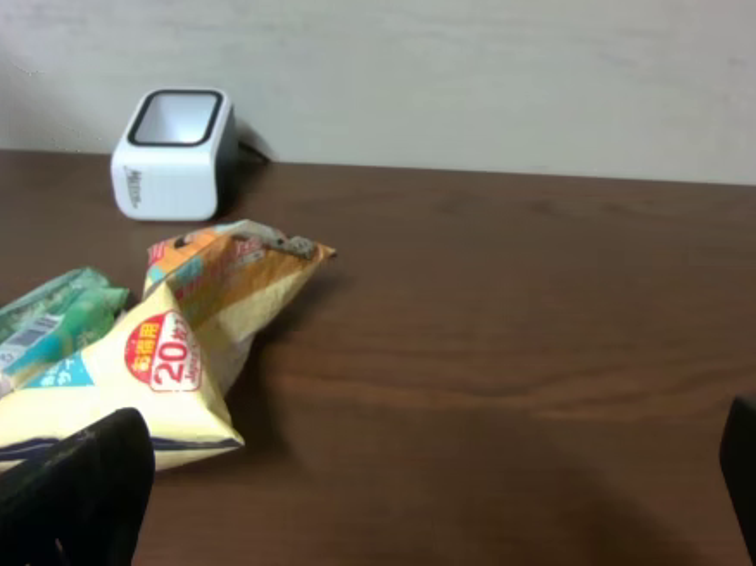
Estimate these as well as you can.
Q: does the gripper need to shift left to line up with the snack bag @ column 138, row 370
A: yep
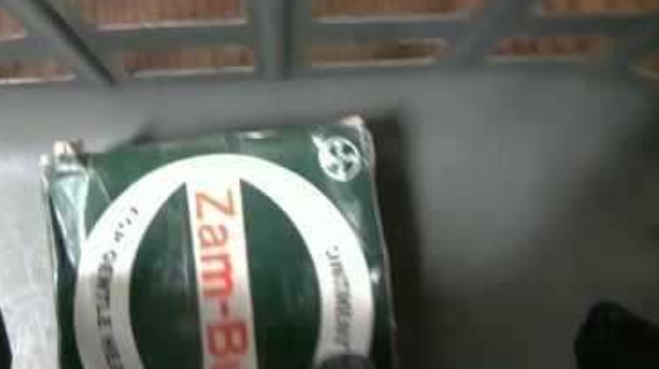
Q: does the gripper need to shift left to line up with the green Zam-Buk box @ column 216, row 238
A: yep
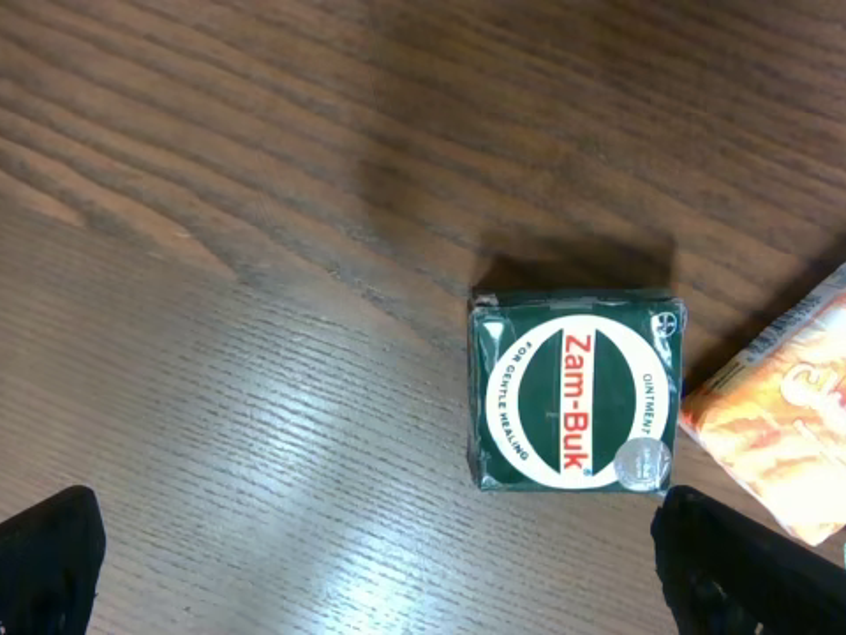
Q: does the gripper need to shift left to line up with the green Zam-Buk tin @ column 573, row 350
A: nope
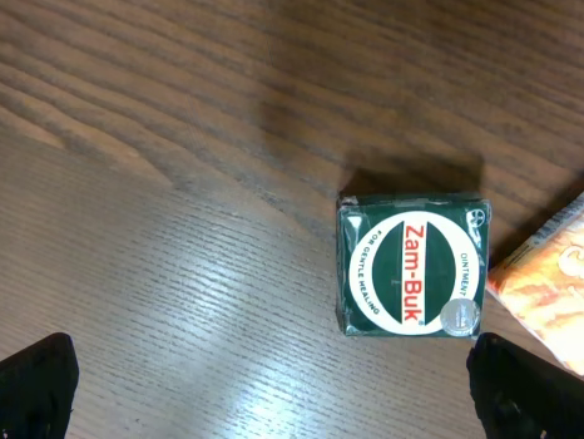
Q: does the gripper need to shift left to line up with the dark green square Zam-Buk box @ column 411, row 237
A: nope
